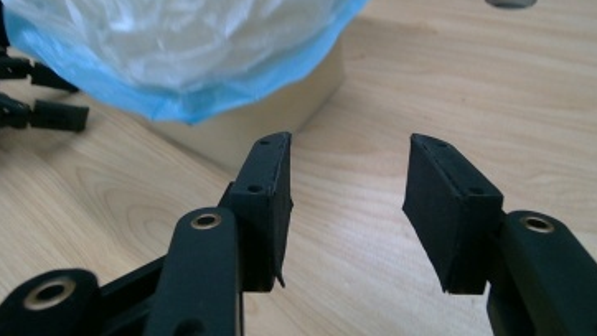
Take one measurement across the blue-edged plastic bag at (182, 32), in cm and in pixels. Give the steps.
True span ≈ 20.5 cm
Edges: (7, 32), (340, 32)
Apparent span = 340 - 7 = 333 px
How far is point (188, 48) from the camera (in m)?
0.158
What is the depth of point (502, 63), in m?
0.299
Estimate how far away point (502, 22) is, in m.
0.342
